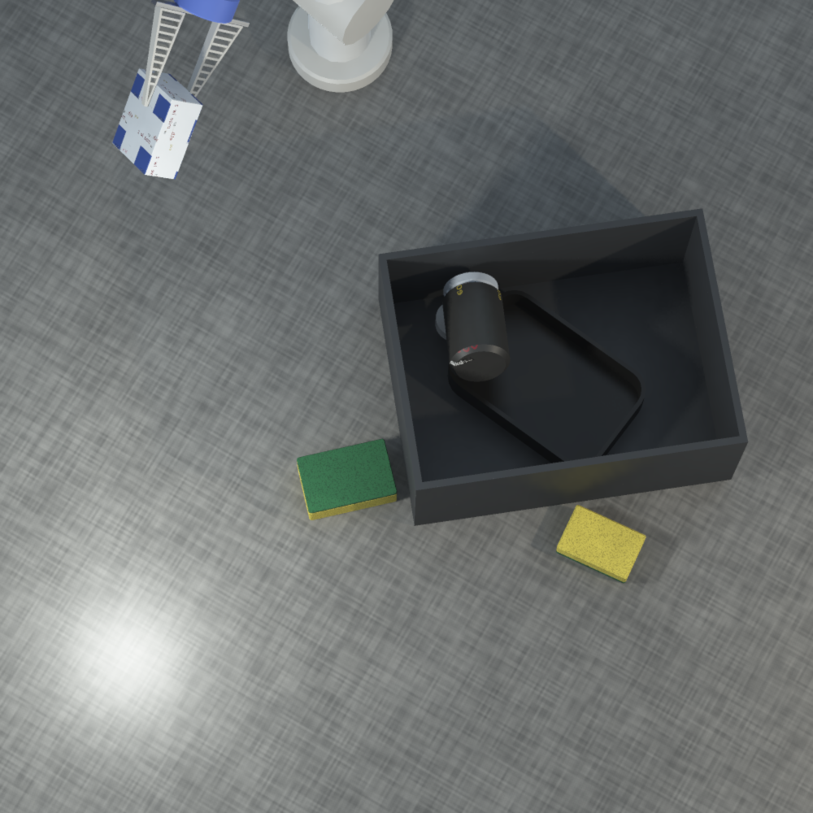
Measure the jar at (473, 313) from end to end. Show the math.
True size ≈ 13.6 cm
Endpoints: (468, 272), (482, 381)
Apparent size = √((482 − 468)² + (381 − 272)²) = 110 px
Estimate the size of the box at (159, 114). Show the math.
True size ≈ 11.7 cm
Endpoints: (140, 170), (173, 78)
Apparent size = √((173 − 140)² + (170 − 78)²) = 98 px
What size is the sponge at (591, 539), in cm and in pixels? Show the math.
True size ≈ 9.3 cm
Endpoints: (566, 528), (635, 559)
Apparent size = √((635 − 566)² + (559 − 528)²) = 76 px
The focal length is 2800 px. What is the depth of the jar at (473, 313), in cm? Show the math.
Depth = focal length × true size ÷ apparent size = 2800 × 13.6 ÷ 110 = 346.2 cm
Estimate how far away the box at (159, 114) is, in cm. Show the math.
Depth = focal length × true size ÷ apparent size = 2800 × 11.7 ÷ 98 = 334.3 cm
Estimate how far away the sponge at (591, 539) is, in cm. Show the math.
Depth = focal length × true size ÷ apparent size = 2800 × 9.3 ÷ 76 = 342.6 cm
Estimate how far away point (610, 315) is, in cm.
354.7
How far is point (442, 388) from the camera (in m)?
3.517
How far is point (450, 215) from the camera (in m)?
3.588
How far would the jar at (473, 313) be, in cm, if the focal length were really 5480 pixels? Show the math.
Depth = focal length × true size ÷ apparent size = 5480 × 13.6 ÷ 110 = 677.5 cm
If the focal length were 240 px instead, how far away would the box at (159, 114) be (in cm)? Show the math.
Depth = focal length × true size ÷ apparent size = 240 × 11.7 ÷ 98 = 28.7 cm
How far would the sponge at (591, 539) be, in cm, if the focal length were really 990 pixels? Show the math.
Depth = focal length × true size ÷ apparent size = 990 × 9.3 ÷ 76 = 121.1 cm
